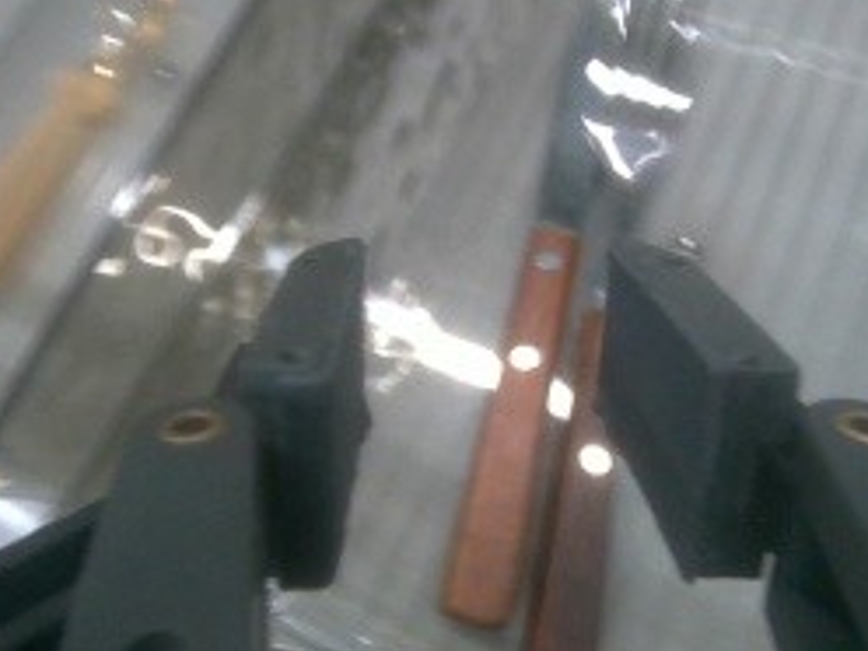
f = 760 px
Give me the width of the wooden handle seen at (484, 565), please.
1.4cm
Quick question, how long is the wooden handle seen at (484, 565)?
9.9cm
